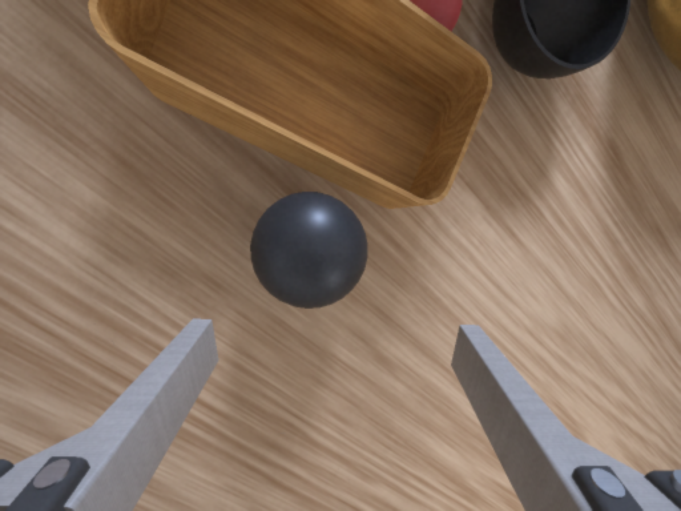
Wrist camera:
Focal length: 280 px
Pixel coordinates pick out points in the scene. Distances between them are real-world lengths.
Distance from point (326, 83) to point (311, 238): 118 mm
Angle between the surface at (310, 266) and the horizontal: 11 deg
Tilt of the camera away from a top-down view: 16 deg
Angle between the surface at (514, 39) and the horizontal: 80 deg
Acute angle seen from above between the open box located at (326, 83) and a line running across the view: 23 deg
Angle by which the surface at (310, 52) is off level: 0 deg
